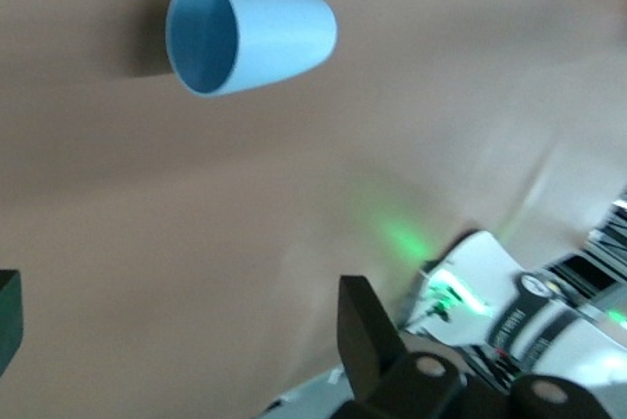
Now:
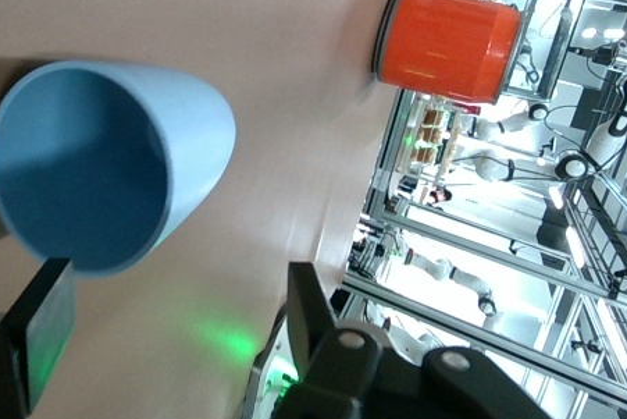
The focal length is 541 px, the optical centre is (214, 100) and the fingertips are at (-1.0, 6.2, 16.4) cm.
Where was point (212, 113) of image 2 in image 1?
[304, 19]
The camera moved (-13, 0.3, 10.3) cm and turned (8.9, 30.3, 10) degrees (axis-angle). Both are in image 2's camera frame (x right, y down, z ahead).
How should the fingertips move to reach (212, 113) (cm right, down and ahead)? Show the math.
Same point in image 1: (304, 19)
Lens distortion: small
Corrected for the turn = (304, 19) rotated by (-8.9, -30.3, -10) degrees = (0, 114)
Shift in x = 0 - 212 = -212 px
Pixels from centre = 0 - 214 = -214 px
Depth = (focal length * move right - pixels from centre * move ahead) / shift = (541 * (-13) - (-214) * 10.3) / (-212) = (-7033 - (-2204.2)) / (-212) = -4828.8 / (-212) = 22.8 cm
Right of the camera = (x - centre x) * depth / focal length = (212 - 214) * 22.8 / 541 = -0.1 cm
Down from the camera = (y - centre y) * depth / focal length = (113 - 100) * 22.8 / 541 = 0.5 cm
Offset = (right, down, depth) - fingertips = (-0.1, 0.5, 22.8) - (-1.0, 6.2, 16.4) = (0.9, -5.7, 6.4) cm
Between the fingers? no
